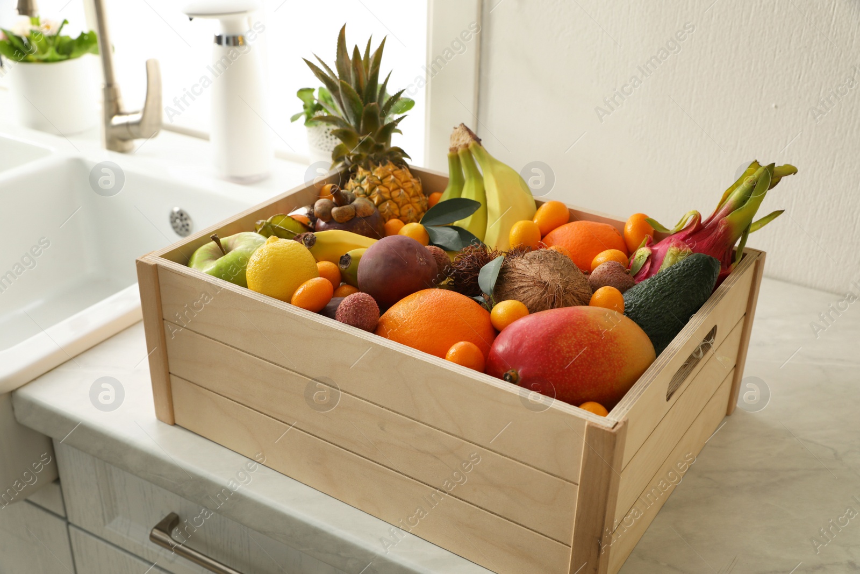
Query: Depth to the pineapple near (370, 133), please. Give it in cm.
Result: It's roughly 108.1 centimeters from the lens.
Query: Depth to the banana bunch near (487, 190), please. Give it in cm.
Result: It's roughly 103.6 centimeters from the lens.
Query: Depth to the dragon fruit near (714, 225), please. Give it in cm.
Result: It's roughly 91.4 centimeters from the lens.
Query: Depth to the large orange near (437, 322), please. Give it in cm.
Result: It's roughly 84.6 centimeters from the lens.
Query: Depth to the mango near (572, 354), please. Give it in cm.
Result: It's roughly 80.3 centimeters from the lens.
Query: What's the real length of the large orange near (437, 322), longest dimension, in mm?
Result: Estimated 86 millimeters.
